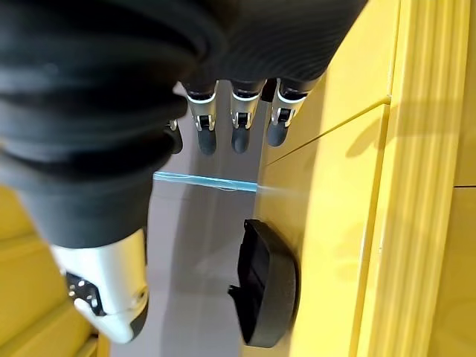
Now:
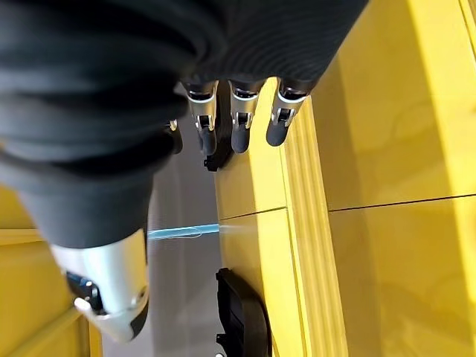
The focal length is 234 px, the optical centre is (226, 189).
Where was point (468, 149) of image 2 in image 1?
out of view
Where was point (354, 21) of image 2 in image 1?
on the gripper
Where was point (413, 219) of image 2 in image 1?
out of view
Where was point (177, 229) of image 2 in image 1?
[212, 179]
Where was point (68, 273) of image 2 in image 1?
on the gripper
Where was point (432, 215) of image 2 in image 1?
out of view
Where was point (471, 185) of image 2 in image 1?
out of view
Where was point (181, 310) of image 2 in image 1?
[203, 259]
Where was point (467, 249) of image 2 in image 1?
out of view
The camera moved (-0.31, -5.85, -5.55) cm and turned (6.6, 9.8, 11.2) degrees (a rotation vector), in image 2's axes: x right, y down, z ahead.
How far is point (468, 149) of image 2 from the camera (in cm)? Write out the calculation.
Same point in image 1: out of view, so can't triangulate
Depth ≈ 29.9 cm
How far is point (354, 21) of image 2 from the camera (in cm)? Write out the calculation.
Same point in image 1: it moves with the camera, so can't triangulate
Depth ≈ 6.6 cm
